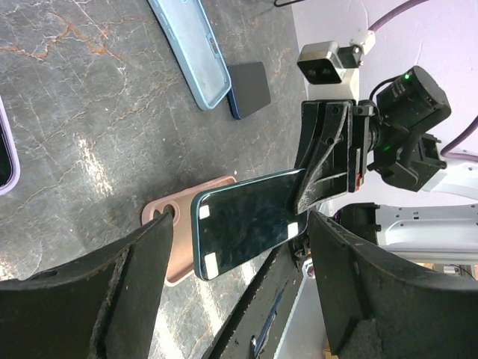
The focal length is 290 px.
pointing line of jaws within 1 inch of the phone @ <241, 220>
=> Nope.
Can you tell me the distance from the gripper's fingers to the blue case @ <183, 20>, in inches? Tell me briefly.
=> About 10 inches from the blue case @ <183, 20>.
Estimate how much forward motion is left before the fingertips draw level with the phone @ <241, 220>. (in inches) Tell me briefly.
=> Roughly 2 inches.
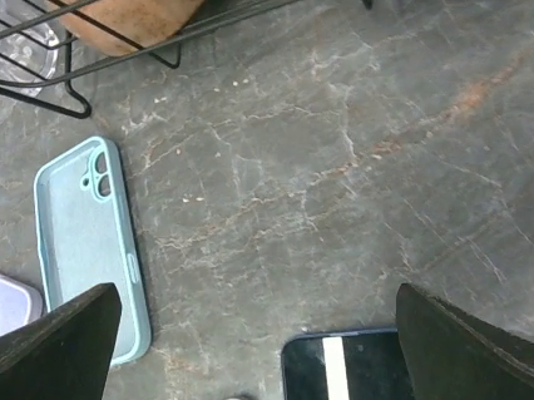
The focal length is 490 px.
Can you tell me the distance from the gripper's fingers to the light blue case @ <85, 241>, in inches? Tell me briefly.
=> About 9 inches from the light blue case @ <85, 241>.
